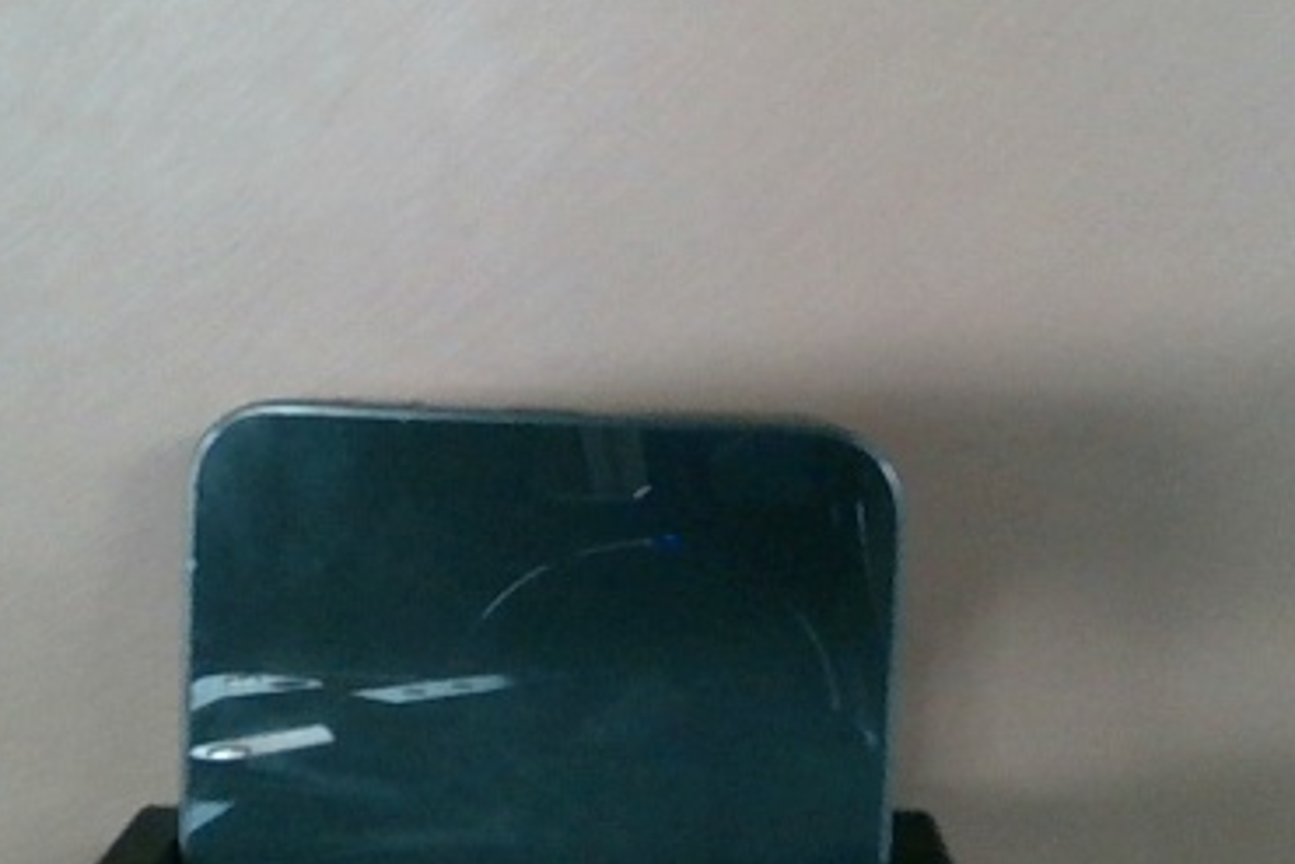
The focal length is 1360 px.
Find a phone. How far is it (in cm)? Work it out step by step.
Position in the image: (537, 736)
Edges: (183, 794), (886, 817)
Apparent size = sqrt((886 - 183)^2 + (817 - 794)^2) = 703 px
Physical size ≈ 7.4 cm
Depth = focal length * physical size / apparent size = 1360 * 7.4 / 703 = 14.3 cm
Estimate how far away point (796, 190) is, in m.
0.159
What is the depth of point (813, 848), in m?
0.139
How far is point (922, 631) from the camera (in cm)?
16.3
